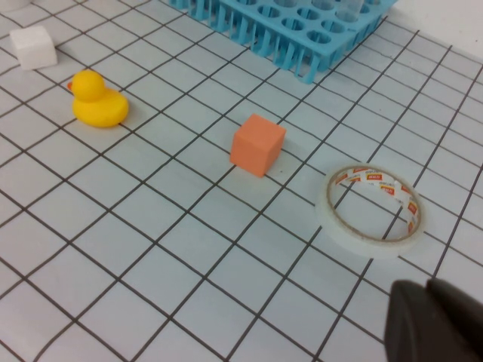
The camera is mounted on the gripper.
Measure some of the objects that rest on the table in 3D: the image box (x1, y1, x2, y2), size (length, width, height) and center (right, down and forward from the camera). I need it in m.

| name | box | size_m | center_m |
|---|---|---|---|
| white tape roll | [315, 164, 426, 259] | [0.093, 0.092, 0.019] | [0.114, 0.026, 0.409] |
| orange cube | [230, 114, 286, 177] | [0.040, 0.035, 0.039] | [0.015, -0.029, 0.420] |
| yellow rubber duck | [68, 69, 129, 127] | [0.050, 0.028, 0.046] | [-0.131, -0.071, 0.419] |

